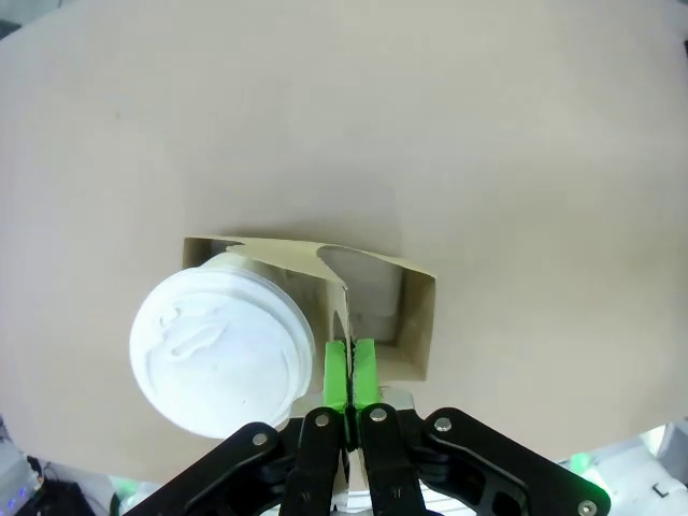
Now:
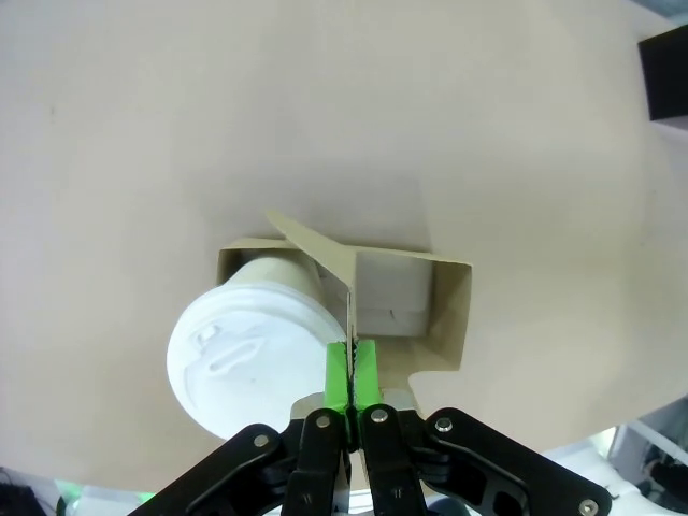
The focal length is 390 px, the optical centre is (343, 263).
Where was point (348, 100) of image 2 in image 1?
[413, 108]
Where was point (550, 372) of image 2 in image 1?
[608, 371]
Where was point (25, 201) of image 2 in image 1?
[91, 211]
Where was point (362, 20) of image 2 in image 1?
[421, 30]
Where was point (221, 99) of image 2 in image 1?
[289, 110]
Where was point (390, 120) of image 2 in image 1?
[454, 127]
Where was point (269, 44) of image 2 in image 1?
[332, 55]
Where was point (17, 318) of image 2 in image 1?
[84, 325]
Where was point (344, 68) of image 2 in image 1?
[407, 77]
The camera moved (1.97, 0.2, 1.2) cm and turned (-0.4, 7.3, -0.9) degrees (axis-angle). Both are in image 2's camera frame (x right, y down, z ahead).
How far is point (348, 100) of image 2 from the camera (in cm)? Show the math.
Match in image 1: (413, 108)
Lens distortion: too large to triangulate
Depth ≈ 33.2 cm
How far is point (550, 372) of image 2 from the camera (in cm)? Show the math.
Match in image 1: (608, 371)
Lens distortion: too large to triangulate
Depth ≈ 40.5 cm
